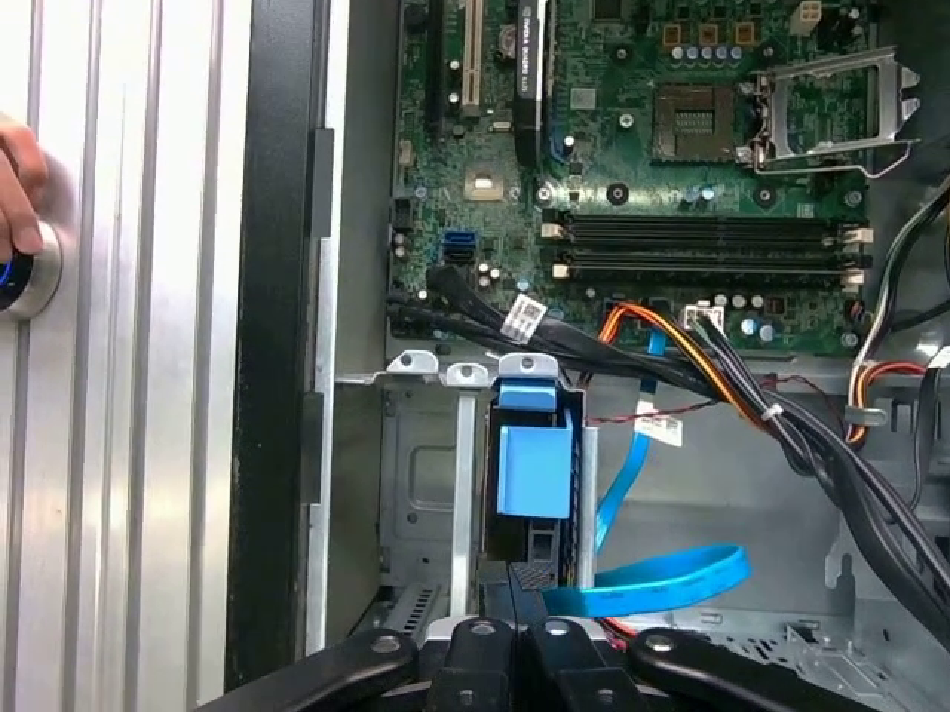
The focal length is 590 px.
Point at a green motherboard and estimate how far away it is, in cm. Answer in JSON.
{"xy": [647, 80], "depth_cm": 30.9}
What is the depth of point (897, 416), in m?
0.26
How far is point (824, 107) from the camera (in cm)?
29.9
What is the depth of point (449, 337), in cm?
32.1
